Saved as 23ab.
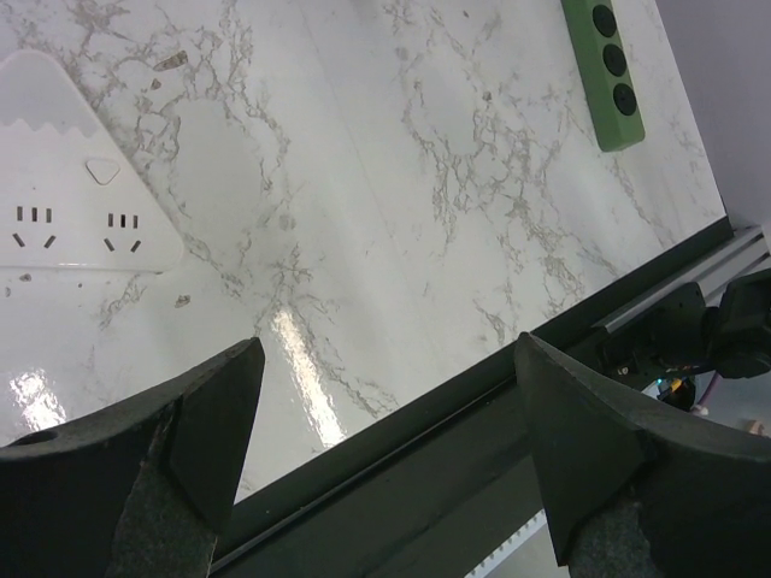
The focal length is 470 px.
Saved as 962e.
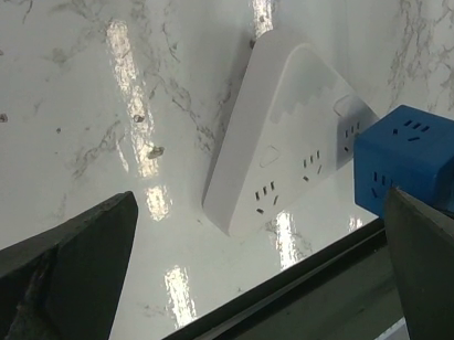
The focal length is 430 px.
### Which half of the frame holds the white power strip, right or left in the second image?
right

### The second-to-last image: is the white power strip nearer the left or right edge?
left

